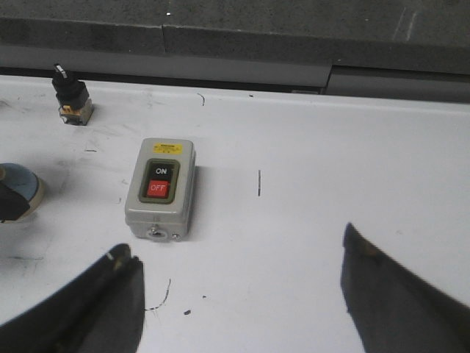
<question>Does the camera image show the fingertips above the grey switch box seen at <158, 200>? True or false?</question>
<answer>False</answer>
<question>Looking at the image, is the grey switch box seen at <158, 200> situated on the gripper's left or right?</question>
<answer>Left</answer>
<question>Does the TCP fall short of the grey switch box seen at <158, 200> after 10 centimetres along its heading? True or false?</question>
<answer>True</answer>
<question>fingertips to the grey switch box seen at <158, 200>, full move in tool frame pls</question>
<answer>Left: 7.3 centimetres, down: 7.5 centimetres and forward: 20.4 centimetres</answer>
